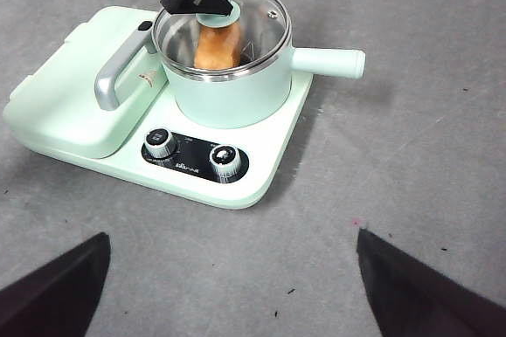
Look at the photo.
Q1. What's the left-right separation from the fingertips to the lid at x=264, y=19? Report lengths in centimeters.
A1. right 3.7

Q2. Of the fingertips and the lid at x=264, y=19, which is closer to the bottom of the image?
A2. the fingertips

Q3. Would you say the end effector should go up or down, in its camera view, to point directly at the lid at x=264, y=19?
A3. up

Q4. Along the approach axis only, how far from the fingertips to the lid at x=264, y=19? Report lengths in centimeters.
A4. 39.1

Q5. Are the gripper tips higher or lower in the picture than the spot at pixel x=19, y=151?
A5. lower

